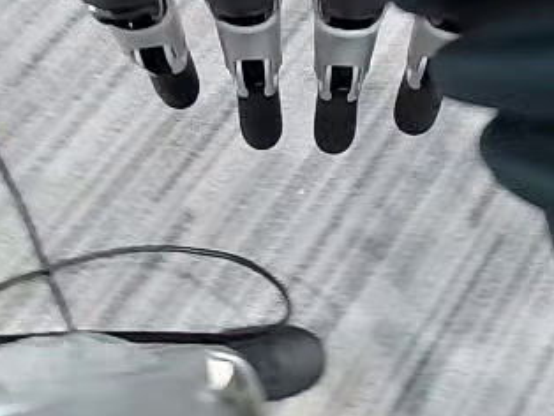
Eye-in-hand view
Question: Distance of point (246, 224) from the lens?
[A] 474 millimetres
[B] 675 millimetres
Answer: [A] 474 millimetres

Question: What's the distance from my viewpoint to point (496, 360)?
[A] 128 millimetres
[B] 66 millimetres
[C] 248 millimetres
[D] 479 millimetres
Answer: [D] 479 millimetres

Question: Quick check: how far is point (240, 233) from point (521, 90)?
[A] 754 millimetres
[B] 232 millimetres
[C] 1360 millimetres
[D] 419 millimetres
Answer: [D] 419 millimetres

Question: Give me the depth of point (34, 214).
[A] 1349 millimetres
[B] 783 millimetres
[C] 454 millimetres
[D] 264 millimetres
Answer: [C] 454 millimetres

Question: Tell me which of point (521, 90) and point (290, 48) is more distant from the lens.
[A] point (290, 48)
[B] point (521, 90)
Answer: [A] point (290, 48)

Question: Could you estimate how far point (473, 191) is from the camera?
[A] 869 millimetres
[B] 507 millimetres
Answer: [B] 507 millimetres

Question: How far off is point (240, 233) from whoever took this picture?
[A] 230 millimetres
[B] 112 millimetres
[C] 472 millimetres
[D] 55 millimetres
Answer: [C] 472 millimetres

